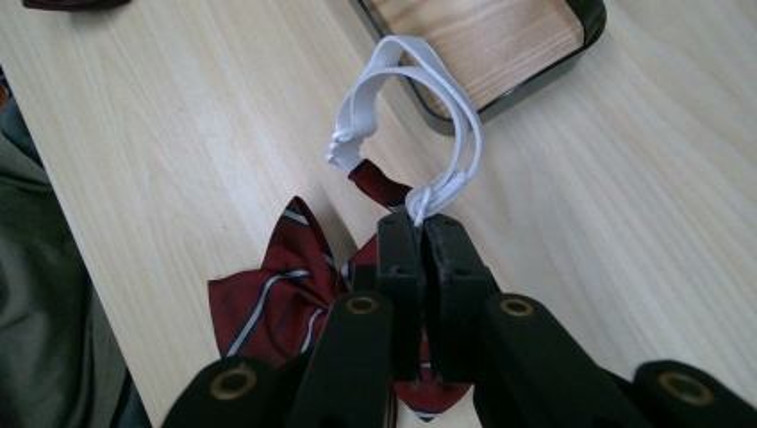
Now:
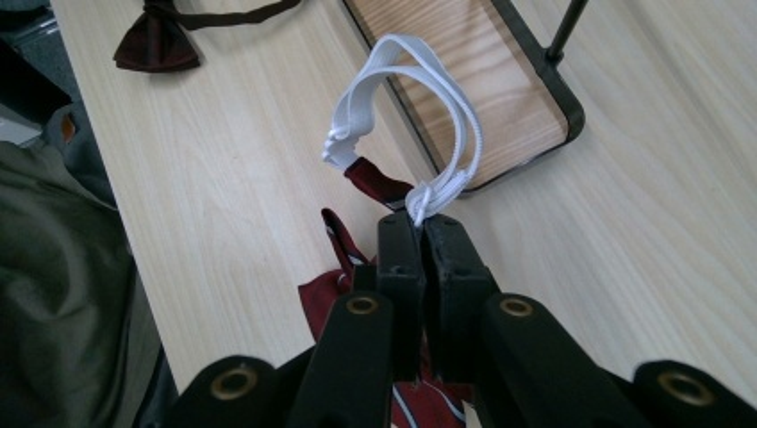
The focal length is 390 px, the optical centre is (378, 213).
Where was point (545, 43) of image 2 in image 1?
out of view
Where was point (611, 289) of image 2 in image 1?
[645, 233]
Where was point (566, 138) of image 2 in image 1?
[582, 45]
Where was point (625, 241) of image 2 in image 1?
[661, 173]
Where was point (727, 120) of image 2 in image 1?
out of view
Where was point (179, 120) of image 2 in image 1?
[111, 70]
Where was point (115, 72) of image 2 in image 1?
[29, 16]
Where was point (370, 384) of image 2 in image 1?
on the gripper
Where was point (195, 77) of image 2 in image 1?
[125, 15]
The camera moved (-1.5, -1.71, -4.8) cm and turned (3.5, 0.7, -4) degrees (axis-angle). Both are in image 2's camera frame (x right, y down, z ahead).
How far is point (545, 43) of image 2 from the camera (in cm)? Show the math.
Same point in image 1: out of view, so can't triangulate
Depth: about 28.0 cm
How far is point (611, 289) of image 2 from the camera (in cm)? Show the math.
Same point in image 1: (645, 233)
Lens distortion: small
Without the rotation = (645, 233) rotated by (-3.5, -0.7, 4) degrees = (637, 275)
Disparity in x = 637 - 611 = 26 px
Pixels from centre = 637 - 378 = 259 px
Depth = (focal length * move right - pixels from centre * move ahead) / disparity = (390 * (-1.5) - 259 * (-4.8)) / 26 = (-585 - (-1243.2)) / 26 = 658.2 / 26 = 25.3 cm
